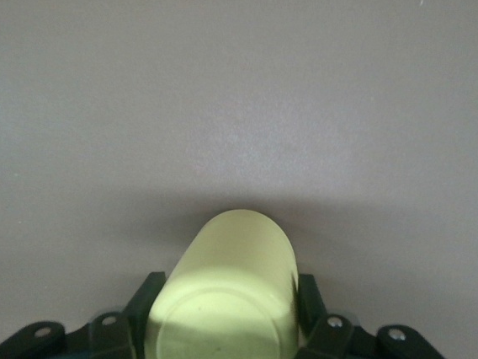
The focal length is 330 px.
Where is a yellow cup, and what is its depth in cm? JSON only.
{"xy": [222, 317], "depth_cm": 11.8}
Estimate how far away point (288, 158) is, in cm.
20.0
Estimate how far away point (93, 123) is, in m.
0.206
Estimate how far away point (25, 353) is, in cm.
9.4
